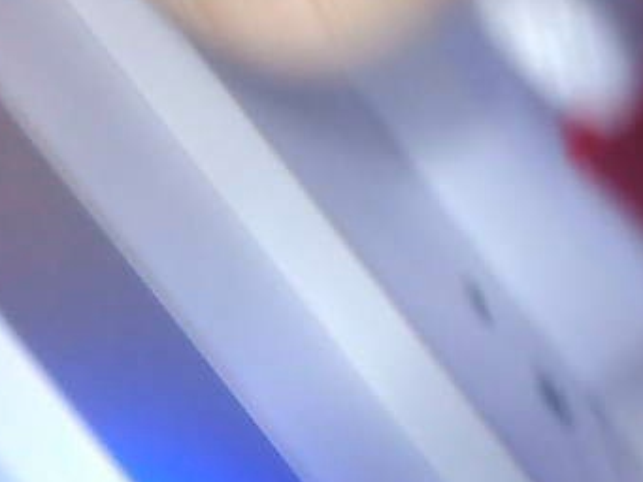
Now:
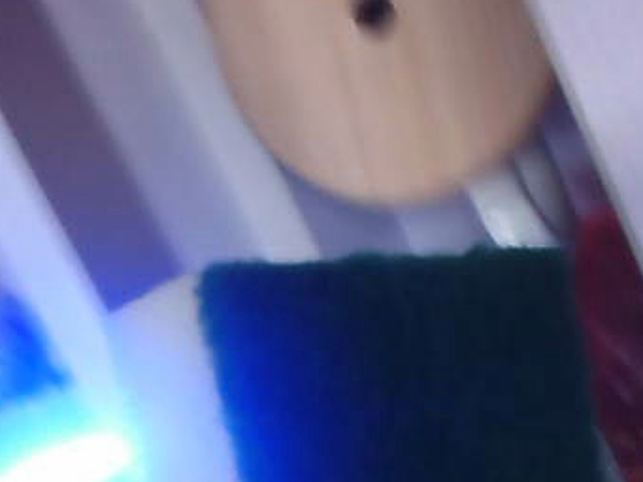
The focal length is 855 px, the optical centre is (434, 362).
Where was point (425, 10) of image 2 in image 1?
out of view
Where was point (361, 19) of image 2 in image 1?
out of view
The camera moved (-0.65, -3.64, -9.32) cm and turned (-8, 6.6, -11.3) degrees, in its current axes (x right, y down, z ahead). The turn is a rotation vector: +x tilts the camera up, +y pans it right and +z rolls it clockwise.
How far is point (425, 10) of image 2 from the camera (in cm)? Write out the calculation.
Match in image 1: out of view, so can't triangulate
Depth: about 22.4 cm
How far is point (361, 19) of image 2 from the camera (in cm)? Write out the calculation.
Match in image 1: out of view, so can't triangulate
Depth: about 23.0 cm
